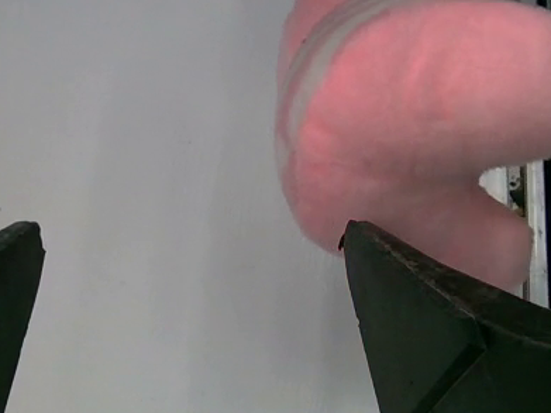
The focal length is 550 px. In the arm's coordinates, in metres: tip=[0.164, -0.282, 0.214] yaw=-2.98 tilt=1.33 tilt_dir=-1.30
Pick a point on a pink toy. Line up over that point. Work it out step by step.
Pink toy: at (422, 82)
Spot straight below the gripper: (348, 325)
Error right in the image ≈ 0.064 m
Error up in the image ≈ 0.026 m
Image right, in the arm's axes = (cos(yaw), sin(yaw)) = (cos(-2.98), sin(-2.98)) = (-0.987, -0.161)
Image up, in the arm's axes = (-sin(yaw), cos(yaw)) = (0.161, -0.987)
Move = error right * image right + error up * image up = 0.064 * (-0.987, -0.161) + 0.026 * (0.161, -0.987) = (-0.059, -0.036) m
Goal = tip + move = (0.164, -0.282) + (-0.059, -0.036) = (0.105, -0.318) m
Distance to move = sqrt((-0.059)^2 + (-0.036)^2) = 0.069 m
Lined up to begin with (within 0.02 m)? 0.069 >= 0.02, so no
